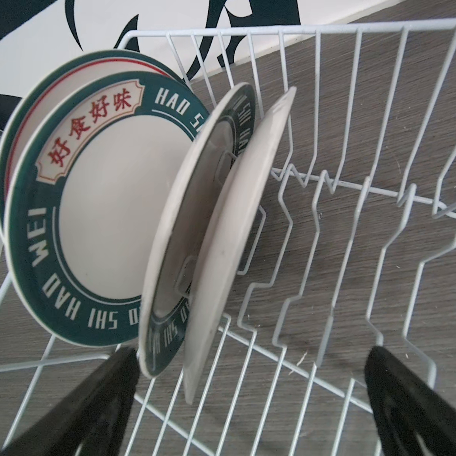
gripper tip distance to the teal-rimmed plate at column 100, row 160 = 0.14 m
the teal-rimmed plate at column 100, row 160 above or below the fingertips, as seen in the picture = above
